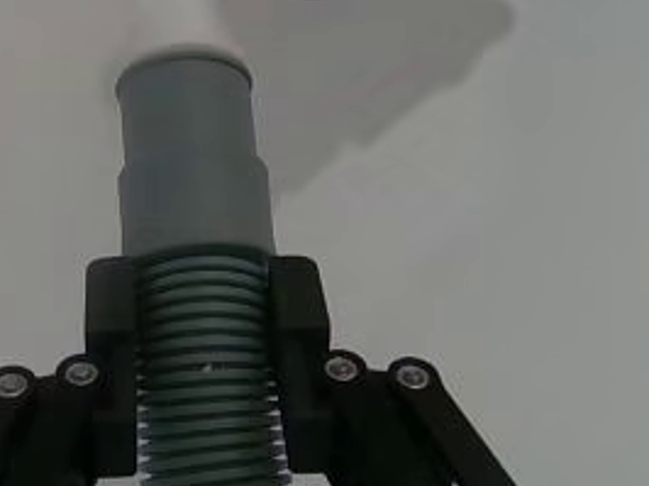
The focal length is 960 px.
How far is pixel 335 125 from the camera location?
0.33 metres

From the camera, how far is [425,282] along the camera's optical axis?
0.30m

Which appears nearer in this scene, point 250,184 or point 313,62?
point 250,184

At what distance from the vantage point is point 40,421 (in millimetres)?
140

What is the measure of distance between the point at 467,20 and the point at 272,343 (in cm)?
21.7

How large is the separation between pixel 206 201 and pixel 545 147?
0.18m

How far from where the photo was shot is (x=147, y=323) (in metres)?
0.16

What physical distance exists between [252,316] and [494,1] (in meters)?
0.22

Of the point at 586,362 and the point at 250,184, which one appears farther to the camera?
the point at 586,362

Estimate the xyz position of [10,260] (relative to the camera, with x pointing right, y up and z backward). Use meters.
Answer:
(-0.108, -0.006, -0.322)

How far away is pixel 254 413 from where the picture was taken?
0.15 metres

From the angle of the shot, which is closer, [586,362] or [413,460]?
[413,460]

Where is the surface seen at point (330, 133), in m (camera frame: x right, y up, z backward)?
(0.002, 0.038, -0.331)

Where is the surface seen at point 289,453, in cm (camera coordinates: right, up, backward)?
(-0.6, -3.1, -14.8)

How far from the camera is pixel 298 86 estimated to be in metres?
0.34

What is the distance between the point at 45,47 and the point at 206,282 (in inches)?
9.39

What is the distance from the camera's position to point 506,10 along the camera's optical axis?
13.47 inches

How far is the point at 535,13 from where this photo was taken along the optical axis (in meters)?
0.34

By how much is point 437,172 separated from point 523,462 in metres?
0.09

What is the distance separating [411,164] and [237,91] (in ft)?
0.52

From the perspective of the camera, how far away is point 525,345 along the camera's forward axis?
29.2cm
